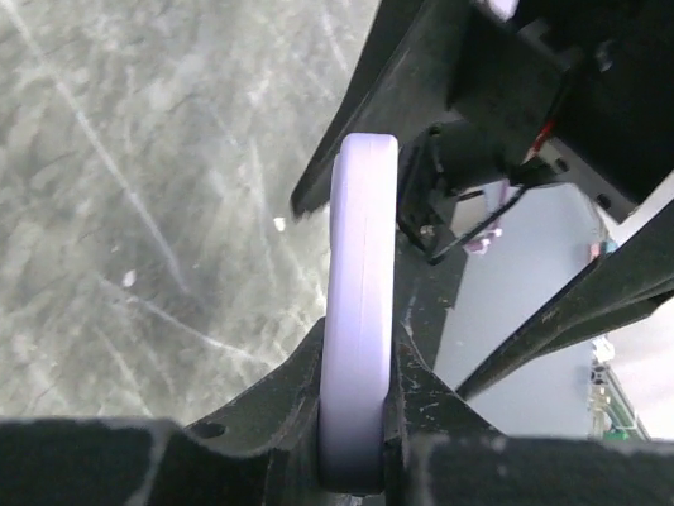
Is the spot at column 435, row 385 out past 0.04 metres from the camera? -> Yes
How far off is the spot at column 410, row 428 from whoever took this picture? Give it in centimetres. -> The spot at column 410, row 428 sits 7.6 centimetres from the camera.
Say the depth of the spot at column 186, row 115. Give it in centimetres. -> Measured from the camera, the spot at column 186, row 115 is 31.2 centimetres away.
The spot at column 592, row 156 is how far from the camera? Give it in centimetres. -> In this image, the depth of the spot at column 592, row 156 is roughly 18.3 centimetres.
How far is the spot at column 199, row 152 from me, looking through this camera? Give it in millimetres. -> Seen from the camera, the spot at column 199, row 152 lies at a depth of 314 millimetres.
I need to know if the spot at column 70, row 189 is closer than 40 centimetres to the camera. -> Yes
